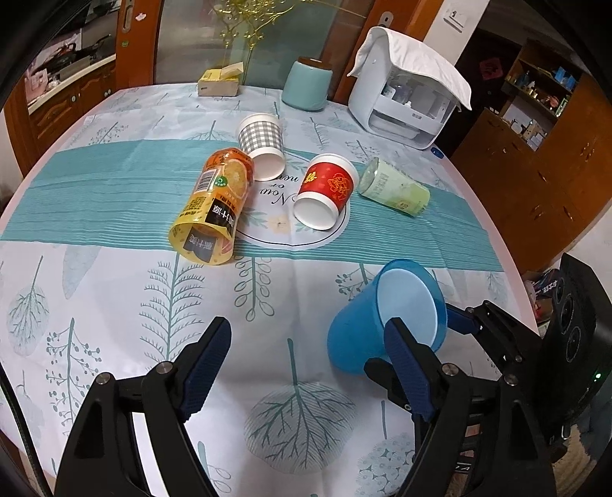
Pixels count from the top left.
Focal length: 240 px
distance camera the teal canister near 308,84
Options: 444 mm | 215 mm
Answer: 444 mm
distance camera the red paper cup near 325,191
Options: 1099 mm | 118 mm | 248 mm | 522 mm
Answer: 248 mm
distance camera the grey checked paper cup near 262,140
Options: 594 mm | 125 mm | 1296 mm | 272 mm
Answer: 272 mm
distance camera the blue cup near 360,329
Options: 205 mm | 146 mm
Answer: 146 mm
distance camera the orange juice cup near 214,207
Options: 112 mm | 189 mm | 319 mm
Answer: 189 mm
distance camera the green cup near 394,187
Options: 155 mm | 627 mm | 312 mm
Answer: 312 mm
